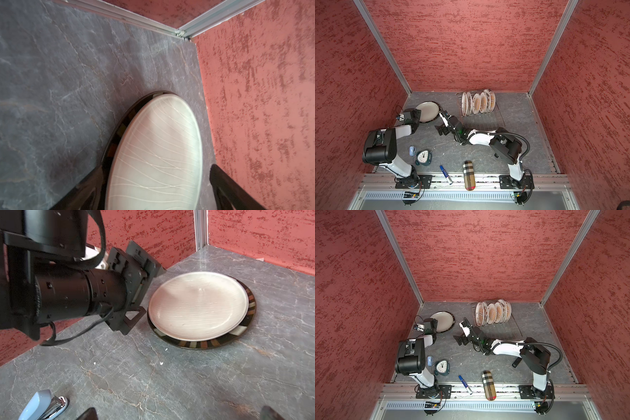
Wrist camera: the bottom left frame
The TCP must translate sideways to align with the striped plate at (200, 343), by 4.5 cm to the right.
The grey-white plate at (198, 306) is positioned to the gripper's right.
